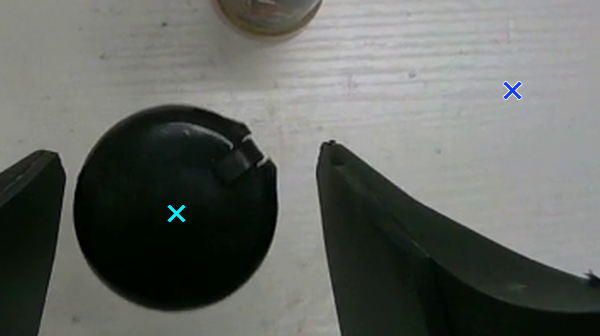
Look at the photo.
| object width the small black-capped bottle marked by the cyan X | 40 mm |
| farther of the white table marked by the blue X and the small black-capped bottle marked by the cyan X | the white table |
